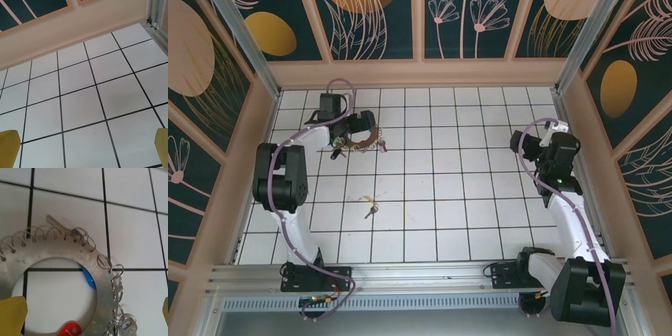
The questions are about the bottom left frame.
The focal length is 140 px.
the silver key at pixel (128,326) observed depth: 16.8cm.
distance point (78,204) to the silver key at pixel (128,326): 17.1cm.
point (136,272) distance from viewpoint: 19.1cm.
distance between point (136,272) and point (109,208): 10.1cm.
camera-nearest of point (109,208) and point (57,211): Point (57,211).
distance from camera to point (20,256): 15.0cm.
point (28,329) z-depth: 13.7cm.
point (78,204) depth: 18.8cm.
